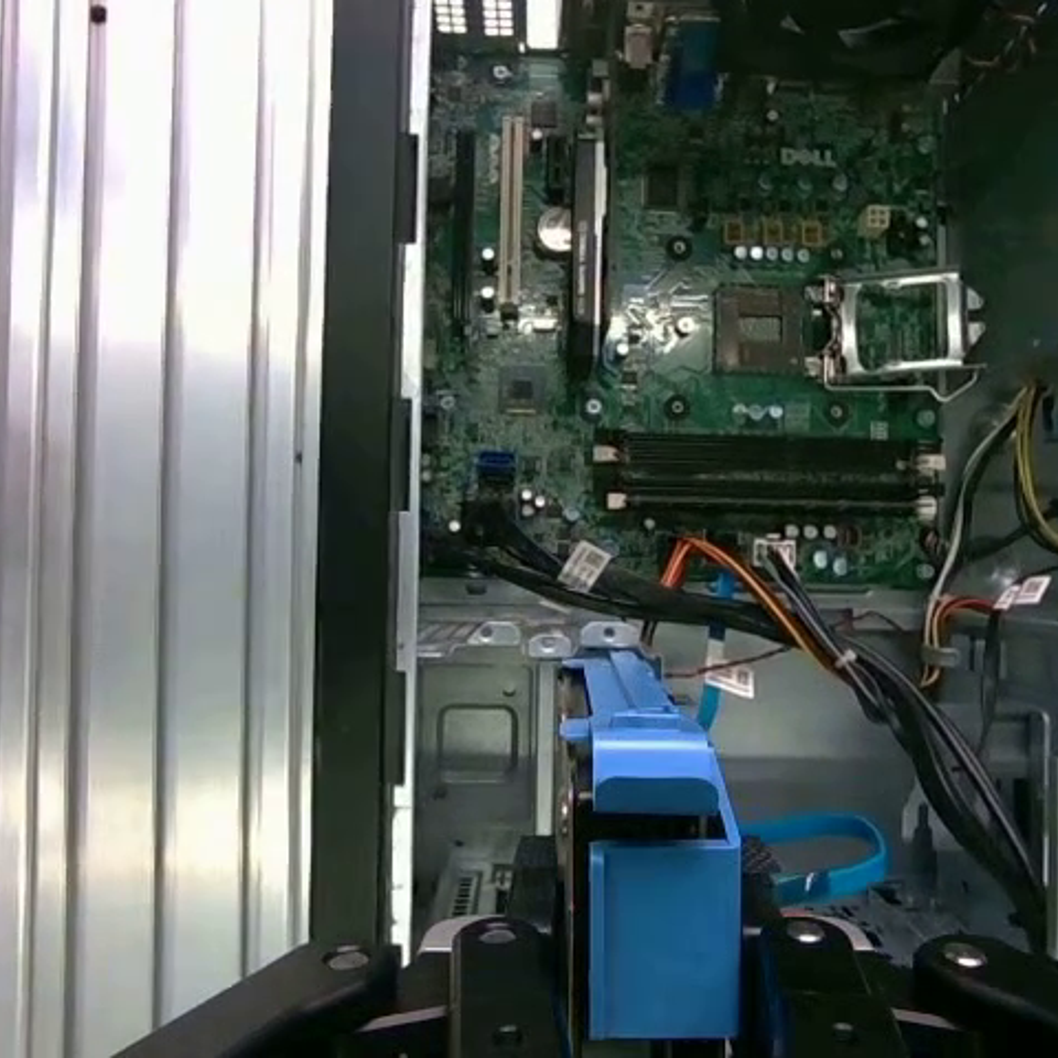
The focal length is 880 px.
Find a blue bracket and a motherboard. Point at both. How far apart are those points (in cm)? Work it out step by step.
Blue bracket: at (664, 898), depth: about 12.0 cm
Motherboard: at (644, 219), depth: about 40.6 cm
Offset in the image plane: about 19.9 cm
Depth offset = 40.6 - 12.0 = 28.6 cm
Straight-line distance = sqrt(offset in the image plane^2 + depth offset^2) = sqrt(19.9^2 + 28.6^2) = 34.8 cm
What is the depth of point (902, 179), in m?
0.413
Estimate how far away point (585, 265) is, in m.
0.332
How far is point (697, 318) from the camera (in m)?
0.405
